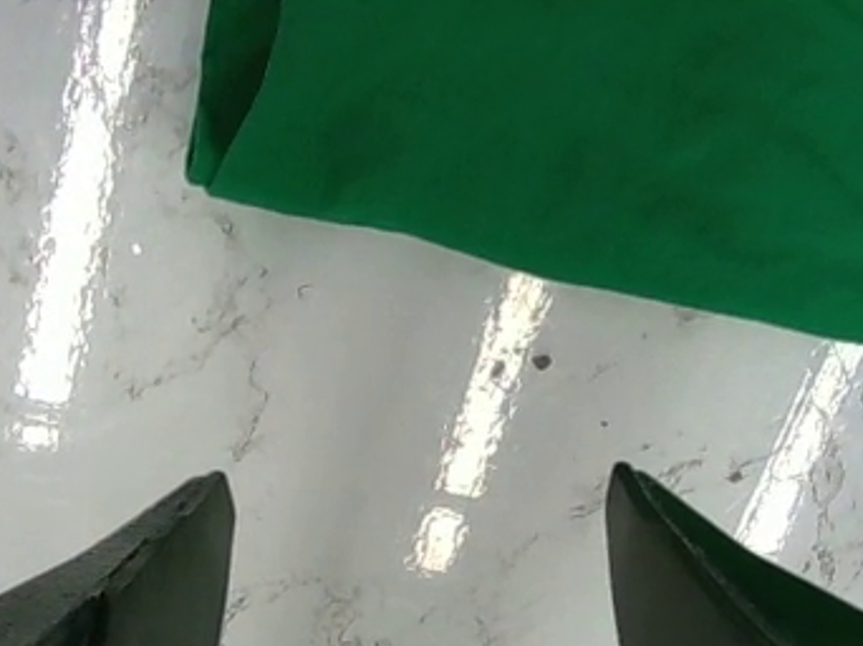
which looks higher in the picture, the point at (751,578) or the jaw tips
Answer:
the jaw tips
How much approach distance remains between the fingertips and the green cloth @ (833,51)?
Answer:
13.1 centimetres
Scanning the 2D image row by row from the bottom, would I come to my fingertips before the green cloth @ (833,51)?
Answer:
yes
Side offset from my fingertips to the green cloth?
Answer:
10.1 centimetres to the right
